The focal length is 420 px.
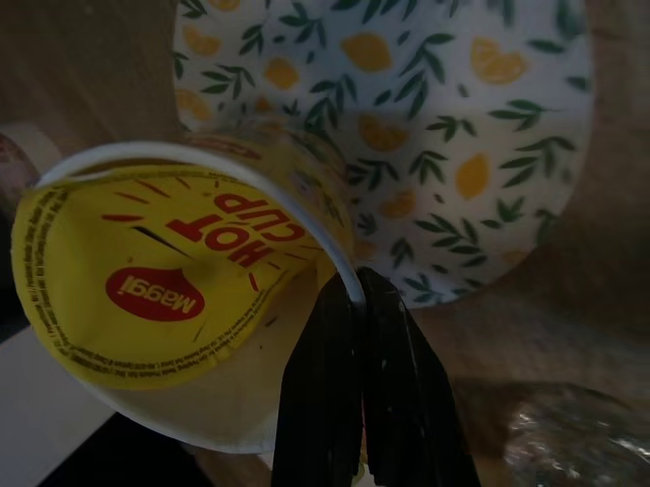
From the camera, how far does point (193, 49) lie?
19.9cm

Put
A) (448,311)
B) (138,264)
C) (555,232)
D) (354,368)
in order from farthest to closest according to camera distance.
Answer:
(448,311), (555,232), (138,264), (354,368)

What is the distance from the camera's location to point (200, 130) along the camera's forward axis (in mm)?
226

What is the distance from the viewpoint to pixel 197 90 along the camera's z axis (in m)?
0.21

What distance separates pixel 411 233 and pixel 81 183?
0.14 metres

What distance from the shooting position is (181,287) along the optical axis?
0.415 feet

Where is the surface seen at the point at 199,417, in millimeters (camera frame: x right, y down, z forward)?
(-37, 52, 121)

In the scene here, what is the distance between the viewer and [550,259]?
17.1 cm

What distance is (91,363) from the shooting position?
0.11 metres

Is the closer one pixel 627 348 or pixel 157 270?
pixel 157 270

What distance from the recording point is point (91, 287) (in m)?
0.11

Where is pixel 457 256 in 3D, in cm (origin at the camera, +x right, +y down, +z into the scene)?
(5.9, 0.7, 18.5)

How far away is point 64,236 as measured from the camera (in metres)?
0.10

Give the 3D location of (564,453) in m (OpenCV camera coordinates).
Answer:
(0.114, 0.102, 0.197)

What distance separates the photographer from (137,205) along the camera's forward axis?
10.3cm

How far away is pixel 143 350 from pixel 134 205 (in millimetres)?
44

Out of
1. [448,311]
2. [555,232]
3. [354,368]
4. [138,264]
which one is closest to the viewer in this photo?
[354,368]

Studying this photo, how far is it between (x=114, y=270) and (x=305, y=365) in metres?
0.07

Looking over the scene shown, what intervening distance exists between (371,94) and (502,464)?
227 millimetres

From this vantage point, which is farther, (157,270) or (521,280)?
(521,280)

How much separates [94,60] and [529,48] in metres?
0.24

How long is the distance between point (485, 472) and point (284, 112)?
247 millimetres
